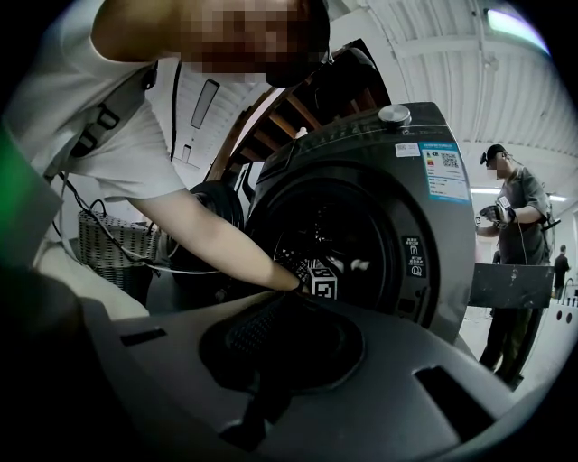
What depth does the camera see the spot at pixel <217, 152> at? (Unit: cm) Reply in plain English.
Roughly 331cm.
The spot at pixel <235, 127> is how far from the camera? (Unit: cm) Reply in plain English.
The camera is 167cm from the spot at pixel <235, 127>.
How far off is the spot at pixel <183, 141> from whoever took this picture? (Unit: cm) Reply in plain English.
Estimated at 287cm.
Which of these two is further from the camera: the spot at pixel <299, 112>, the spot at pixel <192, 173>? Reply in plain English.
The spot at pixel <192, 173> lies farther out.
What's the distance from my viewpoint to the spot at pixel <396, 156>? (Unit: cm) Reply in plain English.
17cm, roughly.
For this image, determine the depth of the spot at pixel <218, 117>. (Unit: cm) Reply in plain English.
It's about 210cm away.
